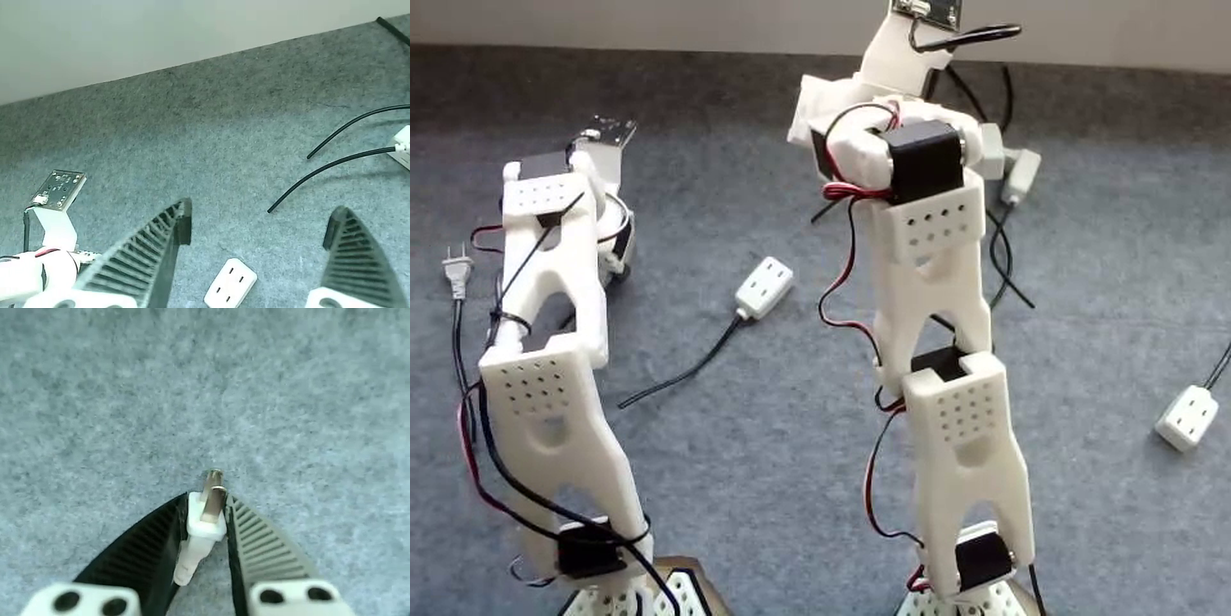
> If you measured straight from the spot at pixel <162, 458> to the white two-prong plug at <206, 516> with a ruler, what would you get?
about 2.9 cm
> How far is the white two-prong plug at <206, 516> from where the picture was taken?
about 11.5 cm
> Report the depth value at the spot at pixel <187, 416>.
about 11.0 cm
